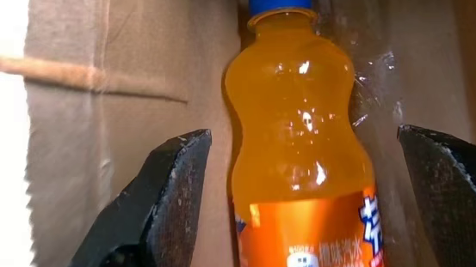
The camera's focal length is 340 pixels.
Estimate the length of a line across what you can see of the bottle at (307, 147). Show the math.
True size ≈ 5.1 cm
Edges: (239, 152), (361, 144)
Size in pixels = √((361 - 239)² + (152 - 144)²) = 122 px
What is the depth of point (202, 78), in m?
0.135
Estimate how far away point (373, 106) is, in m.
0.160
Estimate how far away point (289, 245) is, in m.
0.121
